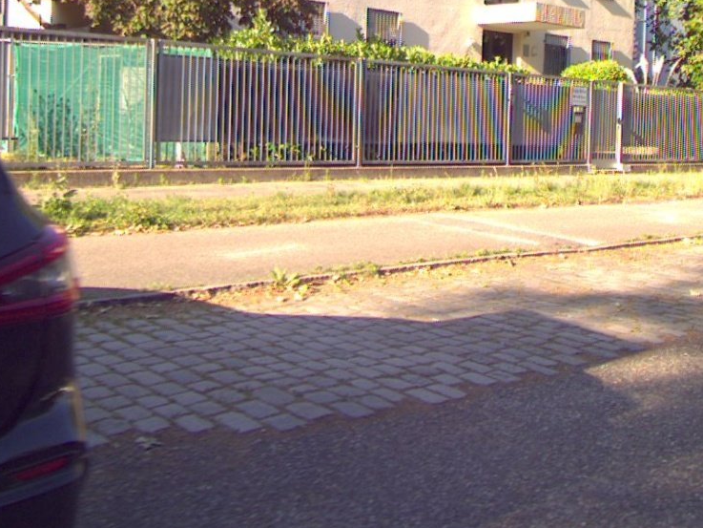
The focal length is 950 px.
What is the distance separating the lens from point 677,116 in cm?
2385

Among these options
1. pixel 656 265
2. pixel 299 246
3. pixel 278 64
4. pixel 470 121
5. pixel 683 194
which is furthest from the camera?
pixel 470 121

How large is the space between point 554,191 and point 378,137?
3.52 m

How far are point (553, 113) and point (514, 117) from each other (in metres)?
1.39

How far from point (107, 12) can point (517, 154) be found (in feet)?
30.9

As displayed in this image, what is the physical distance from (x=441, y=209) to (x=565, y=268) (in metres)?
3.51

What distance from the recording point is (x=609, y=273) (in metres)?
8.88

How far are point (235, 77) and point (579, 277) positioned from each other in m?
7.75

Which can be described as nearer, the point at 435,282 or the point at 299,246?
the point at 435,282

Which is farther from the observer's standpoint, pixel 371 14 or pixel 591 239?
pixel 371 14

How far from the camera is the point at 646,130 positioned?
22927mm

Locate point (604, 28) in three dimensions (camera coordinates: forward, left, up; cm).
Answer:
(2979, -803, 720)

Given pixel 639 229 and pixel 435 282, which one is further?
pixel 639 229

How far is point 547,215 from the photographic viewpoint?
40.3 feet

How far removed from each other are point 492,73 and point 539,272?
36.4ft

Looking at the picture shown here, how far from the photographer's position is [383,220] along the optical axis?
10.9 meters

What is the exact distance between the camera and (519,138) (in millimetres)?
19561

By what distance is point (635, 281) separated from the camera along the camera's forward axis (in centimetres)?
868

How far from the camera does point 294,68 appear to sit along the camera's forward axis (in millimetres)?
15496

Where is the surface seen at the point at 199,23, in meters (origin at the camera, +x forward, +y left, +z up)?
(16.75, 2.76, 4.19)

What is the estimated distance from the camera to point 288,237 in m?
9.36

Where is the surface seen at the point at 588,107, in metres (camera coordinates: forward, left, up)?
(21.15, -5.29, 3.36)

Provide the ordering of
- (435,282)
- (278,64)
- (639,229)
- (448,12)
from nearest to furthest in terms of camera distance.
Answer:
(435,282) → (639,229) → (278,64) → (448,12)
